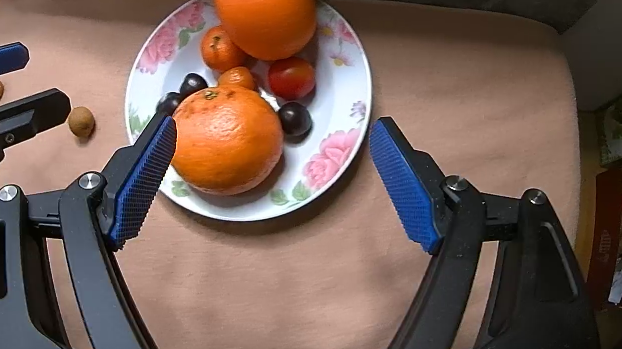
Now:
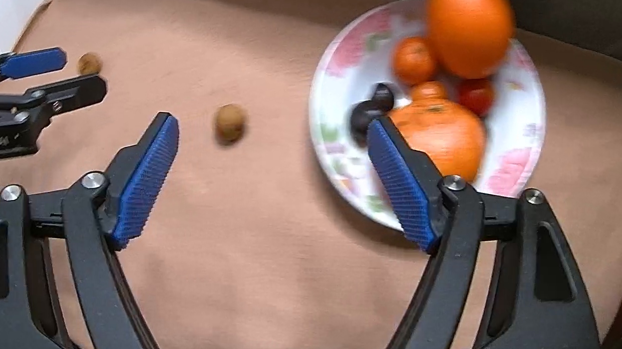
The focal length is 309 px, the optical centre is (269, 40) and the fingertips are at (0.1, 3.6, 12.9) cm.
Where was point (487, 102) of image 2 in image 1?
[300, 82]
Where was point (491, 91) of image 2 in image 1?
[313, 70]
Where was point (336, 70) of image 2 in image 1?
[149, 66]
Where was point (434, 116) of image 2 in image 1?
[204, 103]
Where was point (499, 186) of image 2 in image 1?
[315, 173]
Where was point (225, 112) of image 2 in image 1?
[74, 114]
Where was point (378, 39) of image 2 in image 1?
[189, 32]
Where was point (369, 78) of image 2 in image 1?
[183, 70]
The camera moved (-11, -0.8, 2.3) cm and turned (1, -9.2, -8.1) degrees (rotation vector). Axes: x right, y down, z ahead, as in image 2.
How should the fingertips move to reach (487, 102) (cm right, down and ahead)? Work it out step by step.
In image 1: (300, 82)
Lens distortion: too large to triangulate
Depth ≈ 18.1 cm
Right of the camera ≈ 15.8 cm
Down from the camera ≈ 4.5 cm
Offset = (right, down, depth) - fingertips = (15.8, 4.5, 18.1) - (0.1, 3.6, 12.9) = (15.7, 0.9, 5.2) cm
Is that point where the fingertips would close? no
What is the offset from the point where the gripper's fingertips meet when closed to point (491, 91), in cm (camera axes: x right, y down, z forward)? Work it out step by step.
In image 1: (313, 70)
Lens distortion: too large to triangulate
Depth ≈ 18.2 cm
Right of the camera ≈ 16.3 cm
Down from the camera ≈ 3.7 cm
Offset = (right, down, depth) - fingertips = (16.3, 3.7, 18.2) - (0.1, 3.6, 12.9) = (16.2, 0.1, 5.3) cm
Is that point where the fingertips would close? no
